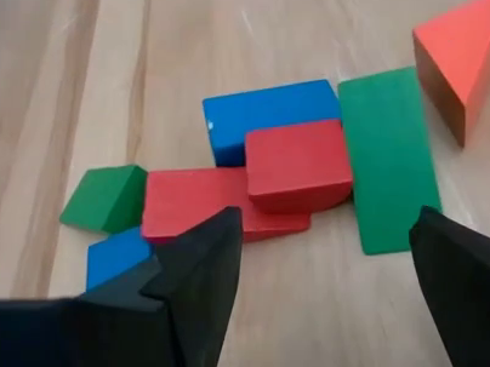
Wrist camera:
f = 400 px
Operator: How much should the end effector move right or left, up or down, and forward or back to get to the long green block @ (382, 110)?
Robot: 0.022 m right / 0.019 m up / 0.046 m forward.
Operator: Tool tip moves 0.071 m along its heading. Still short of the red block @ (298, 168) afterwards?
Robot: Nope.
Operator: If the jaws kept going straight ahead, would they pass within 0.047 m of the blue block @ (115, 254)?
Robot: Nope.
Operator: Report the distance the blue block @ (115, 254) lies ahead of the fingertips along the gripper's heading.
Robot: 0.035 m.
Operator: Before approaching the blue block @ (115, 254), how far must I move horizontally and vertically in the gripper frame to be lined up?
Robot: 0.081 m left / 0.037 m down.
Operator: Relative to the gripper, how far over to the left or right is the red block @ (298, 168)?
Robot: 0.009 m left.
